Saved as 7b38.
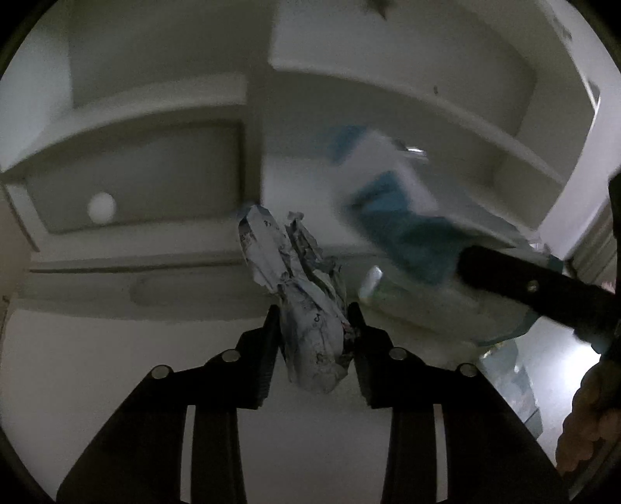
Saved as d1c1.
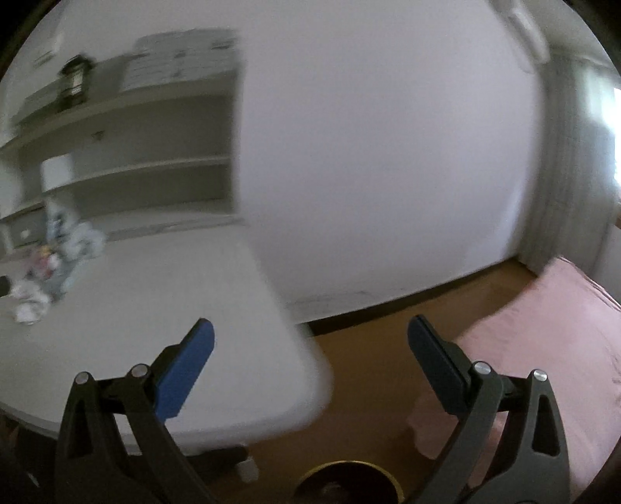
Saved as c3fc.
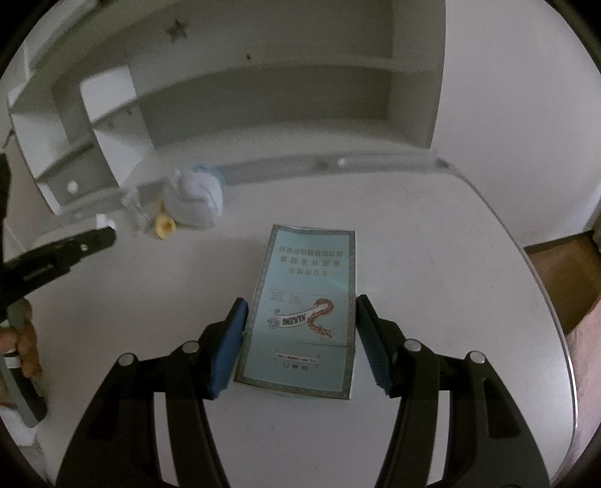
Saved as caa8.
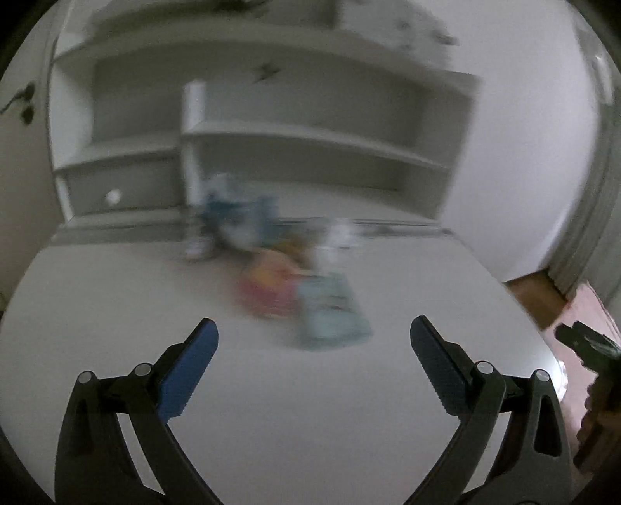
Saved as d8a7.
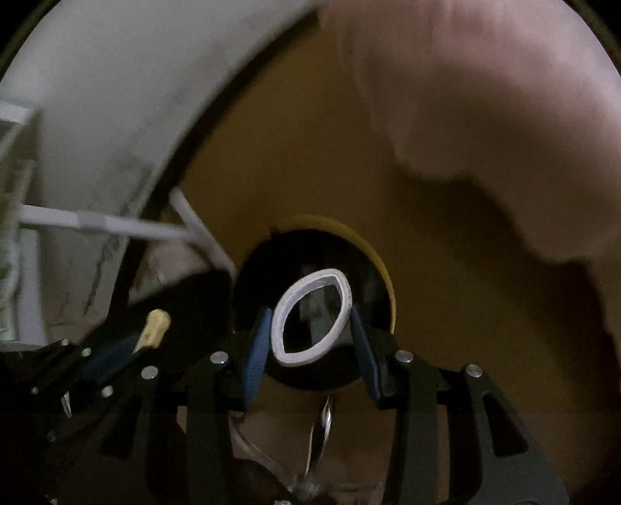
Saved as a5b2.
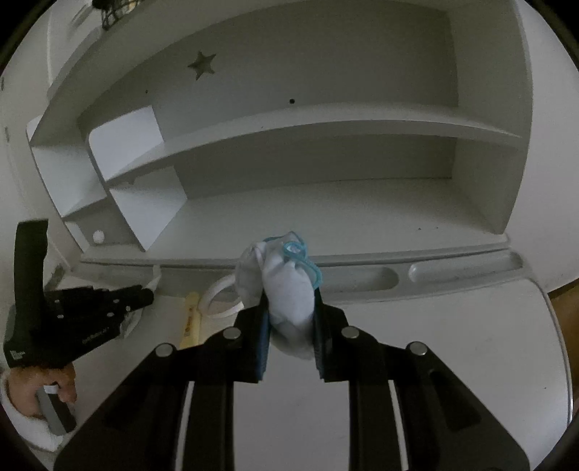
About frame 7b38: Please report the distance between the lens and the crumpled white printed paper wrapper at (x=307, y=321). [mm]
It's roughly 93 mm from the lens.
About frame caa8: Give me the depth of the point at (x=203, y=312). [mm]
Depth: 206 mm.
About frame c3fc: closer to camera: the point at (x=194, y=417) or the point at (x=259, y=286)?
That would be the point at (x=194, y=417).
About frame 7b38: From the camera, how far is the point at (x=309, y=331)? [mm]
It's roughly 91 mm from the lens.
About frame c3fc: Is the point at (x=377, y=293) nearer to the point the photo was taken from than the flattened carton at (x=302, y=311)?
no
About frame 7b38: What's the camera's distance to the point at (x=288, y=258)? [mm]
It's 110 mm away.
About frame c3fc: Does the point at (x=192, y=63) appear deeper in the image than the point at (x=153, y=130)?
no
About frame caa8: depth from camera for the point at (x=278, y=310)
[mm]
Close to 209 mm.
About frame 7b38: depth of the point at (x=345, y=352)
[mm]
Maybe 92 mm.
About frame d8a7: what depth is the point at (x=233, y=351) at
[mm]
It's 82 mm away.
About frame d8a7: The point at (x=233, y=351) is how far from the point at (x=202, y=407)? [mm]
My estimate is 32 mm.
